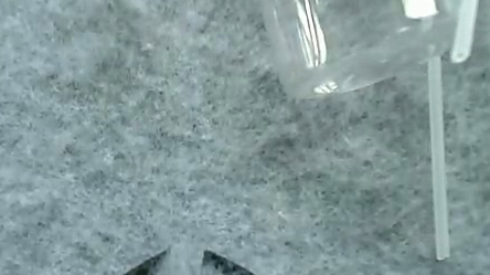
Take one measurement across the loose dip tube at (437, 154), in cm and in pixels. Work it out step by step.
Actual size ≈ 5.5 cm
Opposite edges: (433, 58), (443, 259)
Size in pixels = sqrt((443 - 433)^2 + (259 - 58)^2) = 201 px
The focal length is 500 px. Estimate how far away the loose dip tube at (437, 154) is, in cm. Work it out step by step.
Depth = focal length * actual size / size in pixels = 500 * 5.5 / 201 = 13.7 cm
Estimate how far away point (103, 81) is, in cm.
14.1
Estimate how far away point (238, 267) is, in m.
0.123
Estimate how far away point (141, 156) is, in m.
0.139
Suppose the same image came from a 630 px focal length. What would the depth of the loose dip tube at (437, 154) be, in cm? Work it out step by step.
Depth = focal length * actual size / size in pixels = 630 * 5.5 / 201 = 17.2 cm
